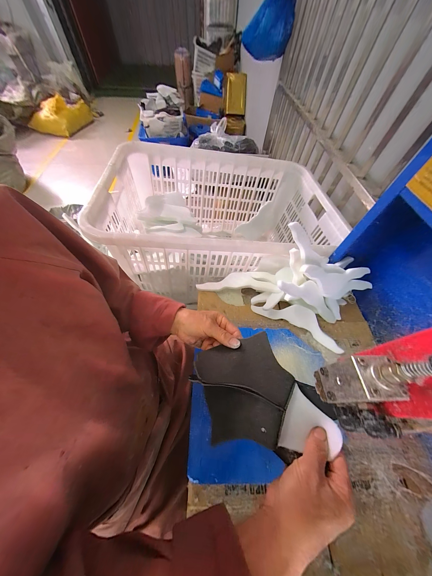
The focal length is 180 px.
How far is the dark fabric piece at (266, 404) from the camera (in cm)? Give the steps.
Opposite edges: (211, 432), (341, 432)
True size ≈ 19.1 cm
Apparent size = 341 - 211 = 130 px
Depth = focal length * true size / apparent size = 180 * 19.1 / 130 = 26.4 cm
